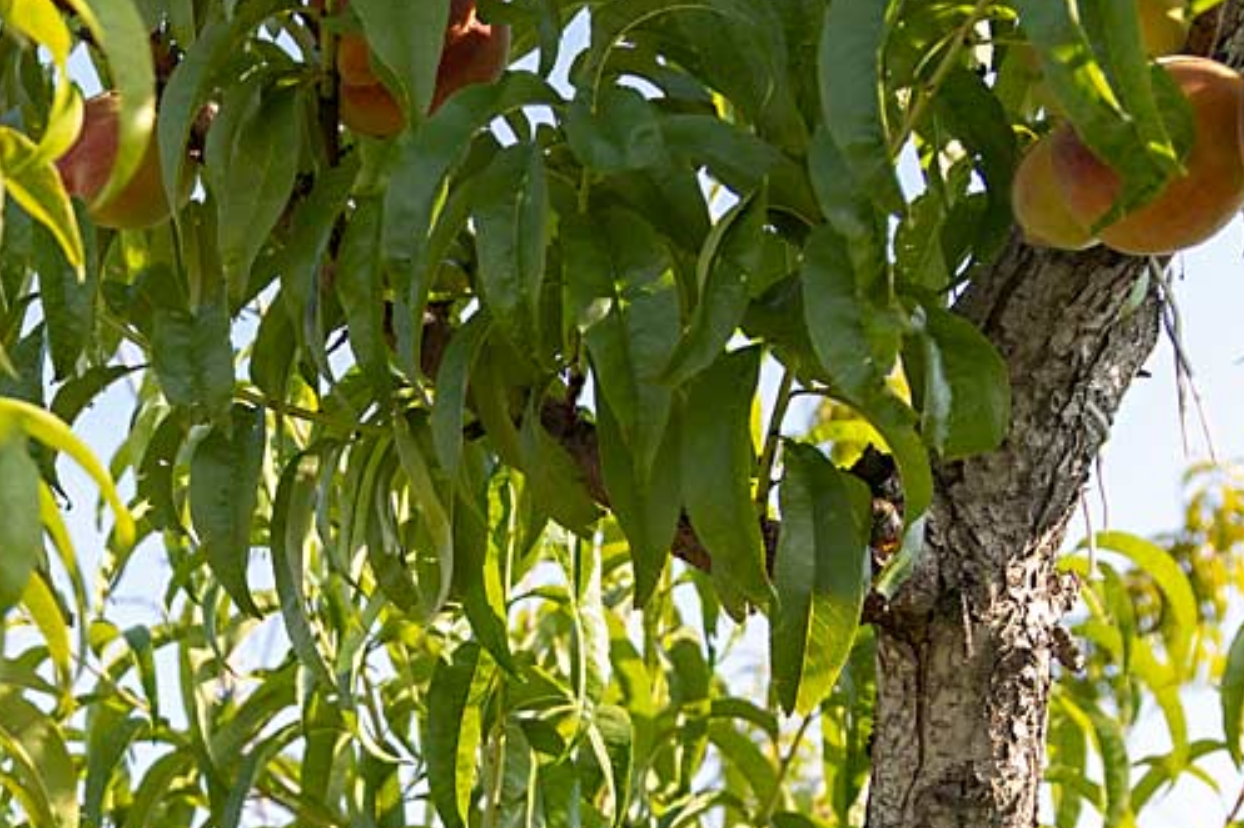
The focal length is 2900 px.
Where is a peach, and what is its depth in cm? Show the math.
Location: (1190, 186)
Edges: (1087, 228), (1237, 113)
Size in pixels = √((1237 - 1087)² + (228 - 113)²) = 189 px
Real size ≈ 6.6 cm
Distance = focal length × real size / size in pixels = 2900 × 6.6 / 189 = 101.3 cm
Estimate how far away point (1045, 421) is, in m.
1.15
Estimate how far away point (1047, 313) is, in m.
1.12
